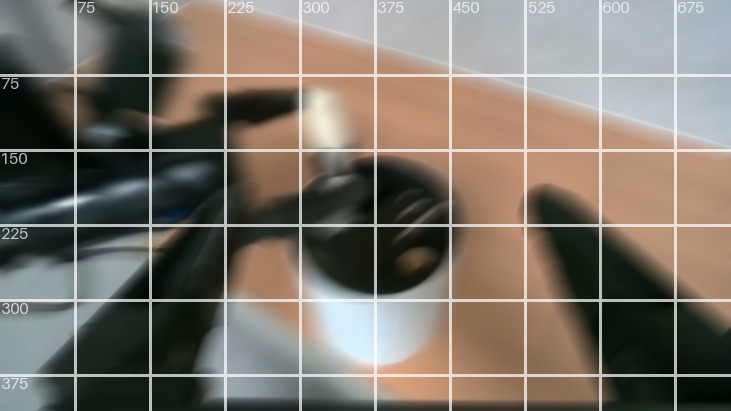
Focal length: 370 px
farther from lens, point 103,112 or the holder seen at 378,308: The holder seen at 378,308
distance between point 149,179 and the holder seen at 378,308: 8 inches
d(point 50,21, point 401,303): 37 inches
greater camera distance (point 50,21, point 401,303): Point 50,21
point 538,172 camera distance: 24 inches
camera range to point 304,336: 18 inches
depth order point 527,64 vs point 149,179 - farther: Point 527,64
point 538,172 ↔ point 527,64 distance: 8 inches
